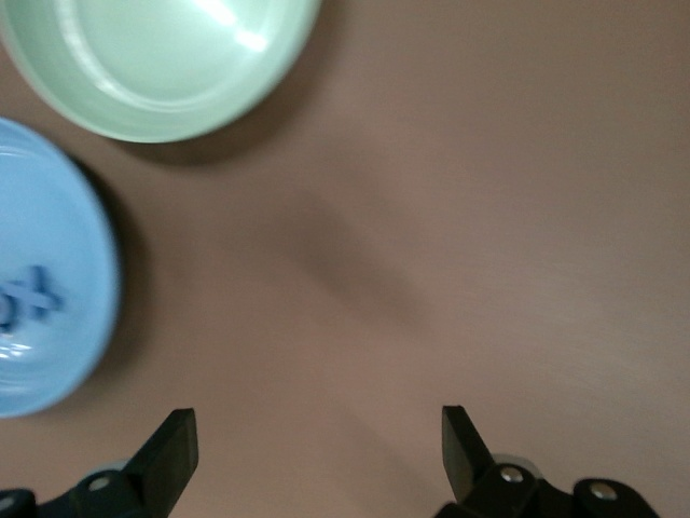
Sideways, where's the green plate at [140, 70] compared to the fingertips?
11.7 centimeters left.
In the direction the gripper is pointing, how far off is the green plate?
Approximately 11.5 centimeters.
